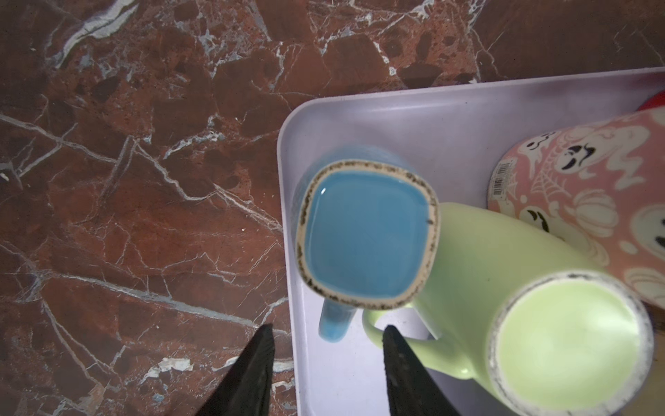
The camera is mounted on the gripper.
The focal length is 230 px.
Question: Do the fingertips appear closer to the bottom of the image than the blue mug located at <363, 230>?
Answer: yes

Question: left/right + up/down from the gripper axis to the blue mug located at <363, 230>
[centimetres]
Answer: 1.2 cm to the right, 4.3 cm up

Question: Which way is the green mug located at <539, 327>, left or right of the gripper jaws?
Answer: right

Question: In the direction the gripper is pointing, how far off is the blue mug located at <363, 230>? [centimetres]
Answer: approx. 0.9 cm

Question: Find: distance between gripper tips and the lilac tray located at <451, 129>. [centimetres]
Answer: approx. 16.3 cm

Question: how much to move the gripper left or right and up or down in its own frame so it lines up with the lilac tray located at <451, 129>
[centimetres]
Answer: 9.3 cm to the right, 5.8 cm up

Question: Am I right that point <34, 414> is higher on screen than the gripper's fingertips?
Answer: no

